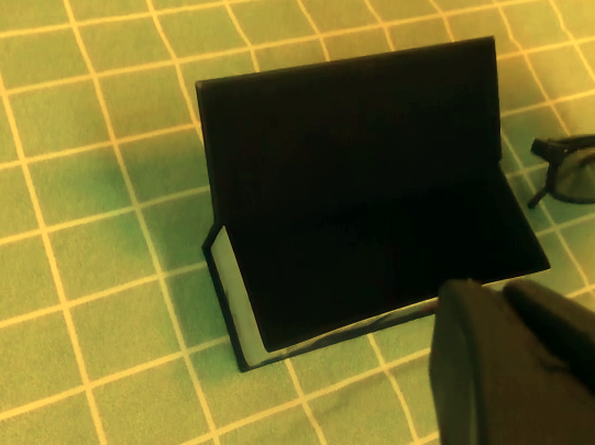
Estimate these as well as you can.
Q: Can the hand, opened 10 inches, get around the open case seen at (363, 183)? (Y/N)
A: Y
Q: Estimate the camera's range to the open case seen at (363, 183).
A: 12.9 inches
